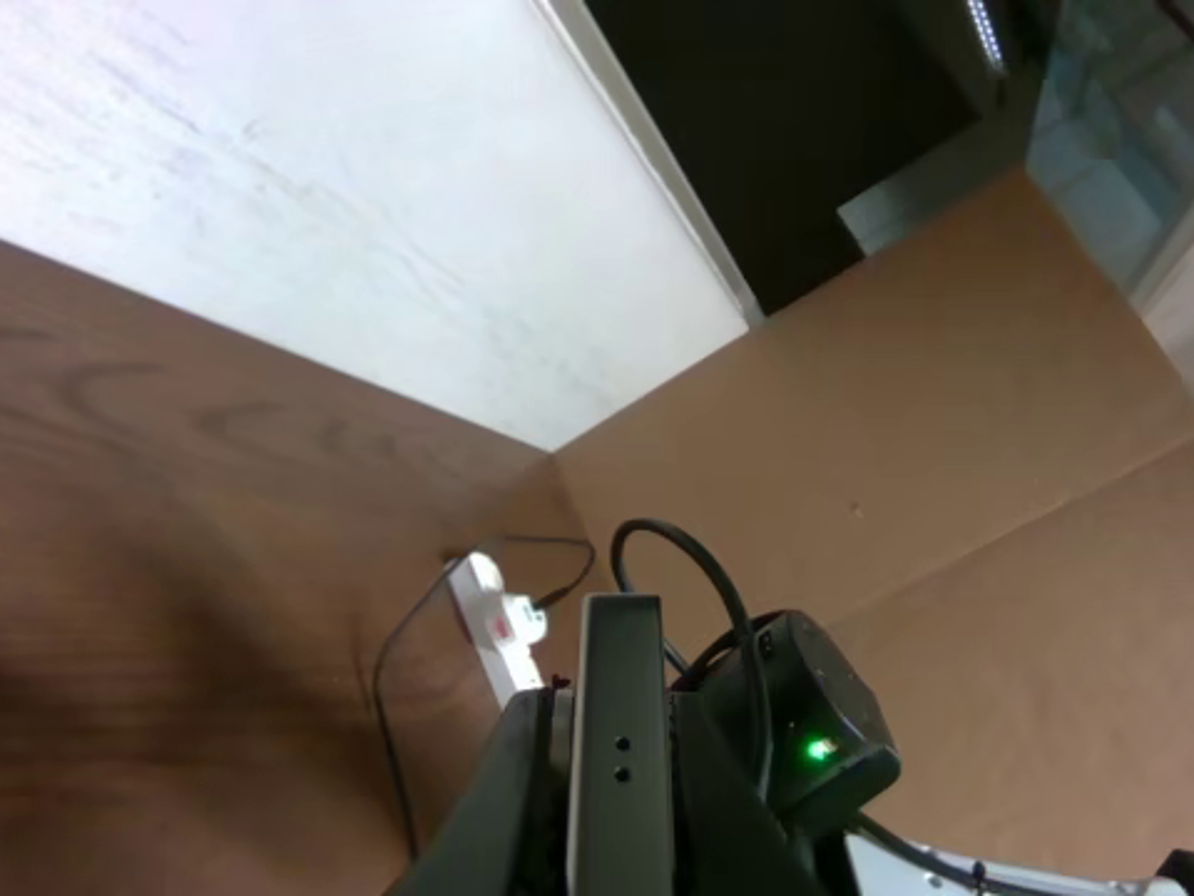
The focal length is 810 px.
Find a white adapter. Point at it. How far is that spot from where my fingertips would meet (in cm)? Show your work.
Where the fingertips would meet: at (622, 736), depth ≈ 9.5 cm
White adapter: at (506, 623), depth ≈ 75.5 cm
Forward = object depth − fingertip depth = 75.5 − 9.5 = 66.0 cm
Right of the fingertips ≈ -11.5 cm
Down from the fingertips ≈ 12.8 cm
Total distance = √(forward² + right² + down²) = √(66.0² + (-11.5)² + 12.8²) = 68.2 cm
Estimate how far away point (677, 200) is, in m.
0.830
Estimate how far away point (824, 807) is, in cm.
26.2
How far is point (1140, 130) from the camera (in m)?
3.053
